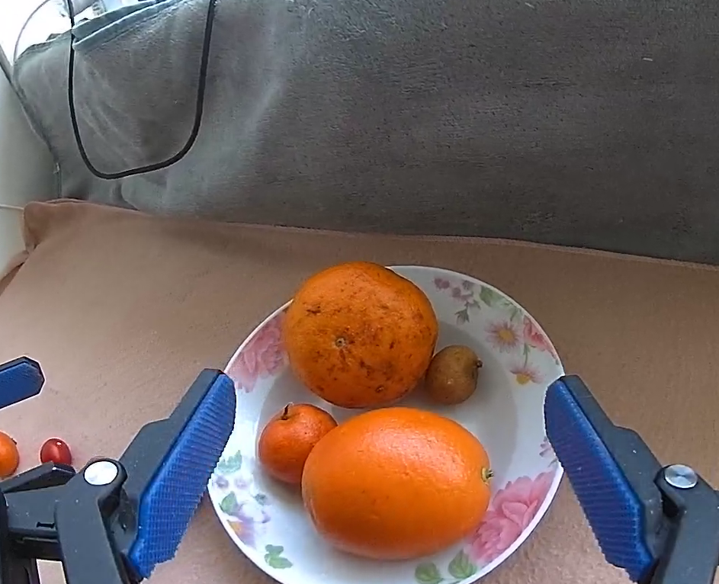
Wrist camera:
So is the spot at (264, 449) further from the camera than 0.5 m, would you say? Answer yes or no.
No

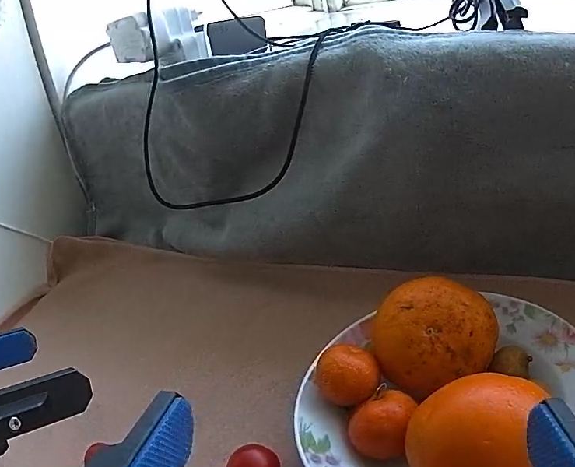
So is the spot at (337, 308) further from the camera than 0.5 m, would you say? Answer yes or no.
No

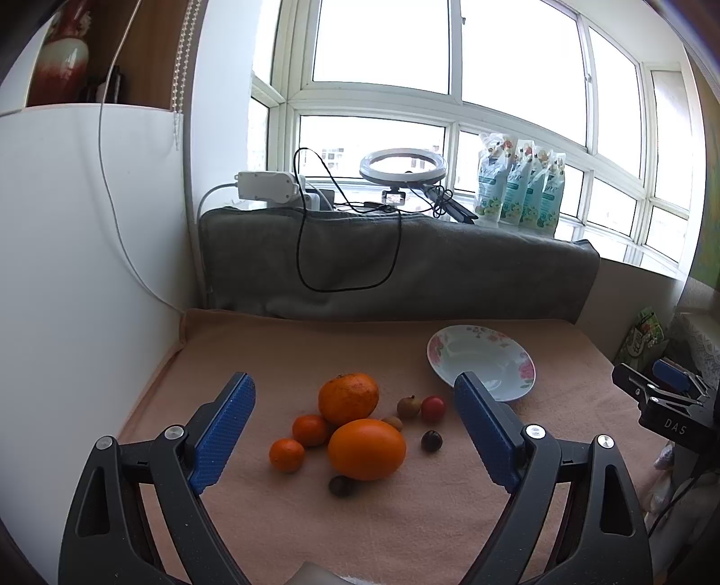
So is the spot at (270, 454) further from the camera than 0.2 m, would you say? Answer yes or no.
Yes

